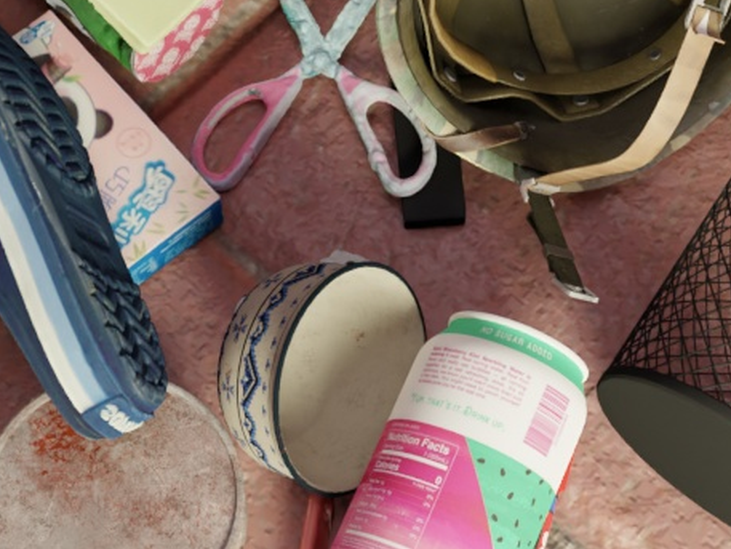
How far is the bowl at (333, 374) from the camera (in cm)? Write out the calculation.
Edge pixels: (369, 260), (270, 470)
Actual span ≈ 11.5 cm
Span in the image = sqrt((369 - 270)^2 + (470 - 260)^2) = 232 px
Focal length ≈ 1470 px
Distance from the camera = focal length * actual span / span in the image = 1470 * 11.5 / 232 = 72.9 cm
